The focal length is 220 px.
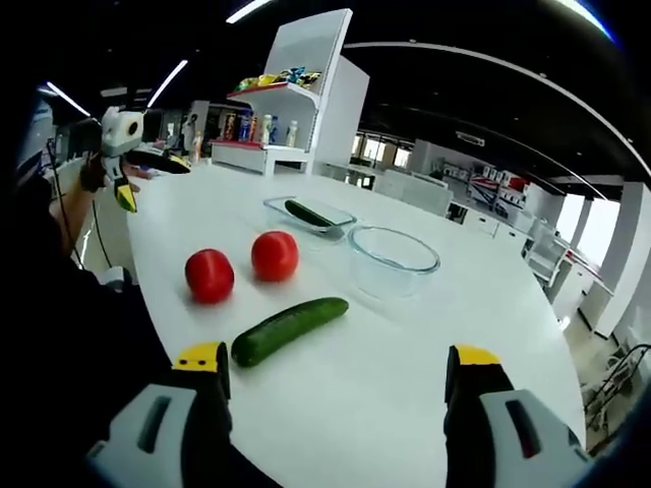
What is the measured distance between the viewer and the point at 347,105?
2.910 m

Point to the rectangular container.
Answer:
(310, 216)

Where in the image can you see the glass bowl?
[393, 260]

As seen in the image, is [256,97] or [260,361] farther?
[256,97]

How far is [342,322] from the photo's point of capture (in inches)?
10.38

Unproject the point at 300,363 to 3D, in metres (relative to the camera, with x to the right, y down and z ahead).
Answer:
(-0.039, 0.123, 0.195)

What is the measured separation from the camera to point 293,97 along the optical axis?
1.059m

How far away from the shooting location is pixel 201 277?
213 millimetres

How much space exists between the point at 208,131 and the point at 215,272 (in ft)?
25.550

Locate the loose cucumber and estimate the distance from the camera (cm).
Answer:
[289, 328], 20.3 cm

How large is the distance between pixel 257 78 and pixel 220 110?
6.528m

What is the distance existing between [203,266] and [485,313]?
469mm

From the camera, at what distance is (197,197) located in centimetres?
58.6

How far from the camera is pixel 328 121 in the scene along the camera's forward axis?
9.010 feet

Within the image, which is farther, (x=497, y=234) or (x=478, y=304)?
(x=497, y=234)

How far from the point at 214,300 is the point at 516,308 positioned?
589 mm

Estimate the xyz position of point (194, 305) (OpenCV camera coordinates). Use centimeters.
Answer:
(-18.4, 7.8, 22.2)

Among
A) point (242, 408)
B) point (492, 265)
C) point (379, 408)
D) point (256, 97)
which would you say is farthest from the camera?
point (256, 97)

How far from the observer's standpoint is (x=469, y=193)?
6.406 meters

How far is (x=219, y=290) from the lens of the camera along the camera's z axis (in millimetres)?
228
